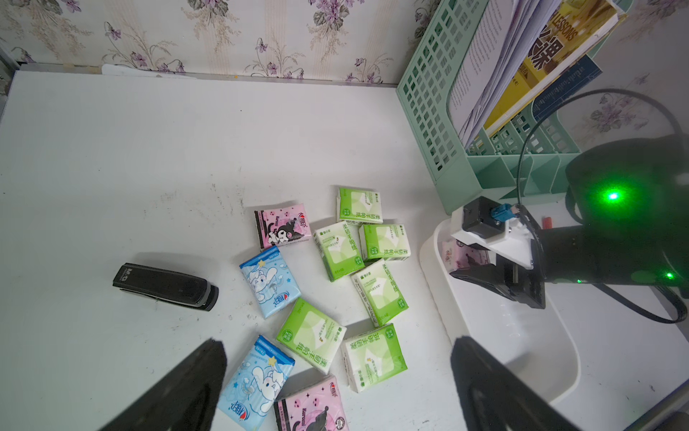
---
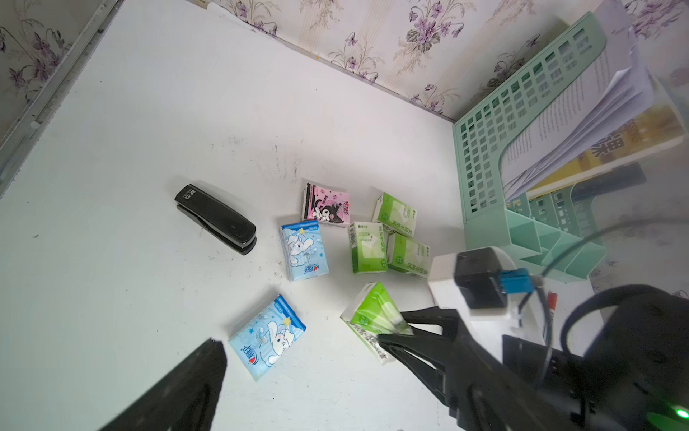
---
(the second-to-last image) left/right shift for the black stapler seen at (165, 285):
Left 196 millimetres
